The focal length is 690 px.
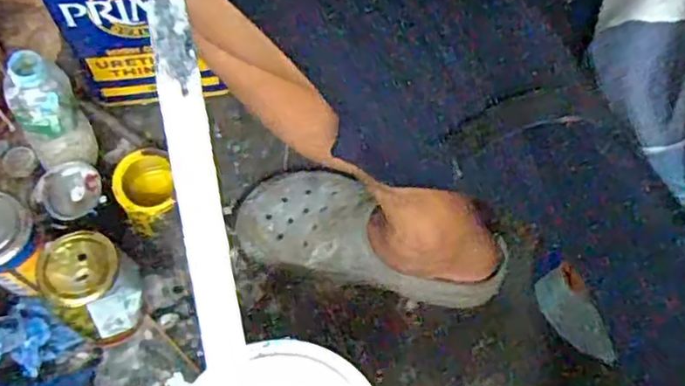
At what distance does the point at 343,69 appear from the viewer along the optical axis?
17.52 inches

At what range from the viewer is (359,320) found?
743 mm

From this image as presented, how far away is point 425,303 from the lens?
0.738 m

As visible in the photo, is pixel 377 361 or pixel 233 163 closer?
pixel 377 361

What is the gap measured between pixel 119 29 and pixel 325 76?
0.320 metres

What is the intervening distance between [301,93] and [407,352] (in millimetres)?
357

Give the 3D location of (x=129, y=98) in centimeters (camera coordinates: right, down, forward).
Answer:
(-25.2, -11.2, 80.5)

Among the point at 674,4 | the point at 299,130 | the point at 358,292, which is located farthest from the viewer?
the point at 358,292

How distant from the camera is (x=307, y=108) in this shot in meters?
0.488

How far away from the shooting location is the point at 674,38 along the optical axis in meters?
0.345

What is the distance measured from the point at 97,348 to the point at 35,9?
1.279 feet

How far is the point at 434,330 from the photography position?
73.2cm

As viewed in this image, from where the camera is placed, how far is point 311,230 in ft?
2.353

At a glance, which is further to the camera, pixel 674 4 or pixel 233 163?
pixel 233 163

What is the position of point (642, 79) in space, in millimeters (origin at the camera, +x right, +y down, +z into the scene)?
(154, -58, 357)

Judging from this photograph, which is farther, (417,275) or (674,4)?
(417,275)

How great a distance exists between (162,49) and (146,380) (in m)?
0.505

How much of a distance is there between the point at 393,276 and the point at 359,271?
35 millimetres

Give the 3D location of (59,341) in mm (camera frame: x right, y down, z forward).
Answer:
(-291, 152, 698)

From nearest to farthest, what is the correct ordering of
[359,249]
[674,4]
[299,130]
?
[674,4] → [299,130] → [359,249]

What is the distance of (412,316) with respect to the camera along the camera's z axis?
29.06 inches

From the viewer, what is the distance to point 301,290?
75.0 cm

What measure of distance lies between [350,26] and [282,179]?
0.348m
